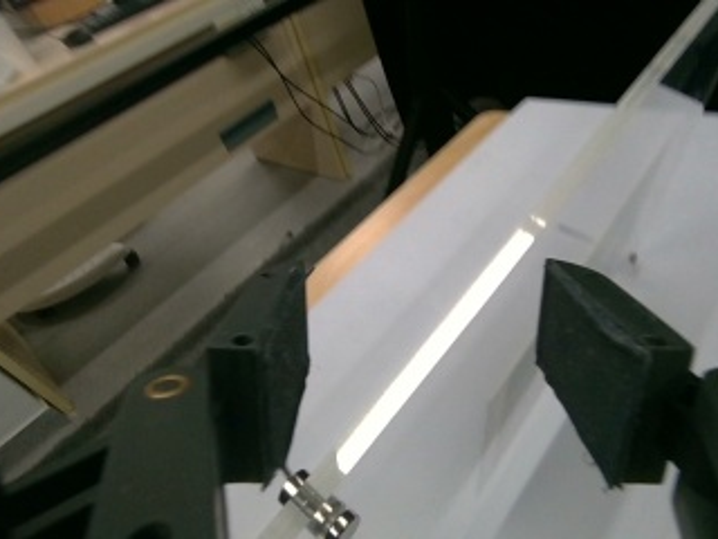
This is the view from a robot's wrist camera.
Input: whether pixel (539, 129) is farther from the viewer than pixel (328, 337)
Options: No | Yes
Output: Yes
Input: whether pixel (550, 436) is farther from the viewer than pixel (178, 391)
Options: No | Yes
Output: Yes
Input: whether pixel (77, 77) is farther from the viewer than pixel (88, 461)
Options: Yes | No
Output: Yes
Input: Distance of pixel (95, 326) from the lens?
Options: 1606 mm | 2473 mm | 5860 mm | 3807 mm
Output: 1606 mm
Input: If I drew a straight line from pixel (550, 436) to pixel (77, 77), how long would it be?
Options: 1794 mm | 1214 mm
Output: 1214 mm
